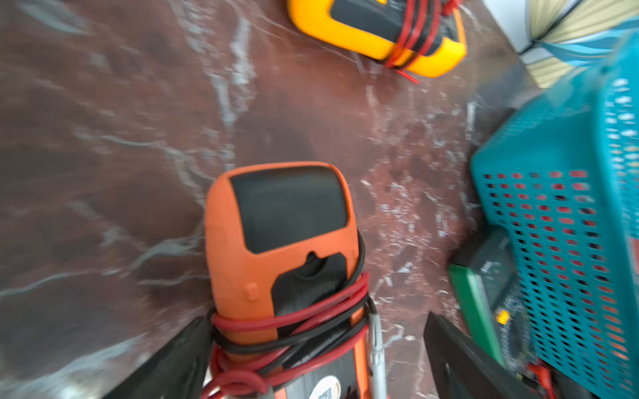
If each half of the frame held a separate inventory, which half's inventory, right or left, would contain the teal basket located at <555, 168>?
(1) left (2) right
2
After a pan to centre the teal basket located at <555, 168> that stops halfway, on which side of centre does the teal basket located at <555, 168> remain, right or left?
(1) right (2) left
1
